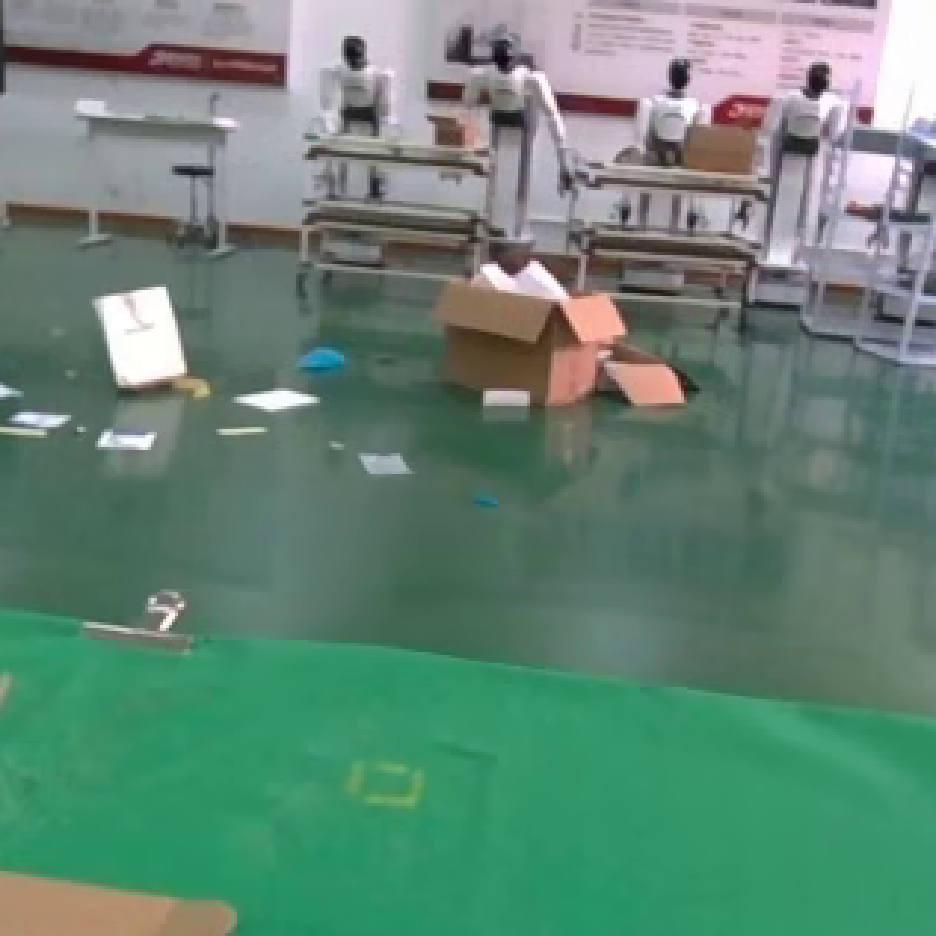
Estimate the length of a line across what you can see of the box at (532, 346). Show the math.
Actual span ~ 57.4 cm
Endpoints: (445, 336), (598, 354)
Span in pixels = sqrt((598 - 445)**2 + (354 - 336)**2) = 154 px
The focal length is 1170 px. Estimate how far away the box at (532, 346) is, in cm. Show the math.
Distance = focal length * actual span / span in pixels = 1170 * 57.4 / 154 = 436.1 cm
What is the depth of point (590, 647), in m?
2.315
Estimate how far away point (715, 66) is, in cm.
463.8
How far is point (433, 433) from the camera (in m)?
3.614
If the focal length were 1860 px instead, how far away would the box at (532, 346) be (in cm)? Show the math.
Distance = focal length * actual span / span in pixels = 1860 * 57.4 / 154 = 693.3 cm
